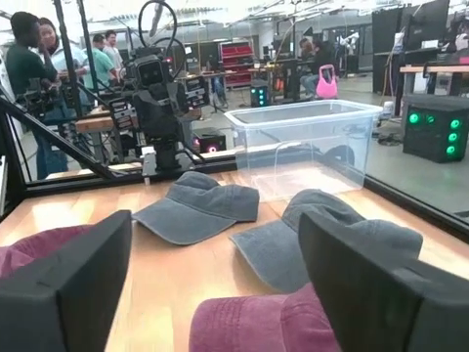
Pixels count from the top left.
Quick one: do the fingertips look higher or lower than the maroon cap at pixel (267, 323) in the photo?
Higher
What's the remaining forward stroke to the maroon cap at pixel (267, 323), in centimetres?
10.6 cm
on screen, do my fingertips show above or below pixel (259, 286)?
Above
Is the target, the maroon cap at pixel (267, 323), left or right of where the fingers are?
Right
